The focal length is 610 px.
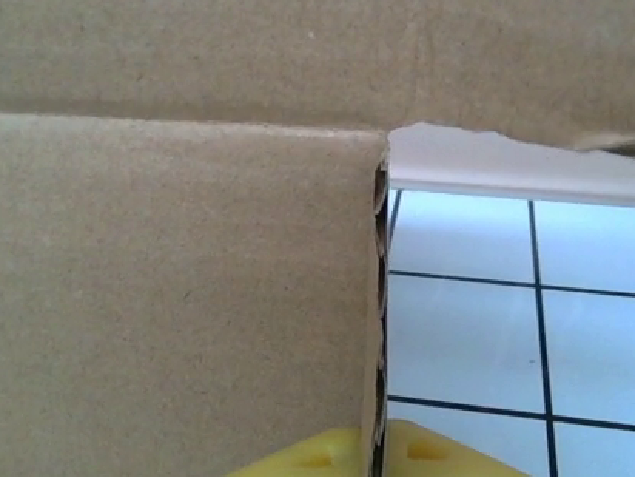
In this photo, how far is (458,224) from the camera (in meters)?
0.43

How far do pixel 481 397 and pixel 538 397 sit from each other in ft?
0.10

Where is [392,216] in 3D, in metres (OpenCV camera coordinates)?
(0.055, -0.016, 0.445)

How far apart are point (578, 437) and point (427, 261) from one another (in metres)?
0.15

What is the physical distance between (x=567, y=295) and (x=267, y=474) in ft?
1.10

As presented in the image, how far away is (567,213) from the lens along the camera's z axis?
1.428 ft

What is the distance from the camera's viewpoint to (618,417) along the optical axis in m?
0.30

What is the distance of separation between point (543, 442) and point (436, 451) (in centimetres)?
24.3

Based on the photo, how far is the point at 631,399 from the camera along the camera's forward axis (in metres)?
0.31

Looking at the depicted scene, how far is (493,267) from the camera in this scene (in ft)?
1.29

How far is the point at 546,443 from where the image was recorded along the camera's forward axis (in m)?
0.29

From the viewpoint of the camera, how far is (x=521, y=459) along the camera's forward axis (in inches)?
11.22

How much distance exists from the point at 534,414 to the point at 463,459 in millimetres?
253

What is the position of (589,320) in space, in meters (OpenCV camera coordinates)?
(0.162, 0.049, 0.352)

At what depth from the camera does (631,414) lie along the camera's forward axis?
11.78 inches

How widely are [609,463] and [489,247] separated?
6.58 inches

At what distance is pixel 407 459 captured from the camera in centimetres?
7.8

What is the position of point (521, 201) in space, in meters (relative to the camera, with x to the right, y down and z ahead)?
(0.154, -0.028, 0.451)
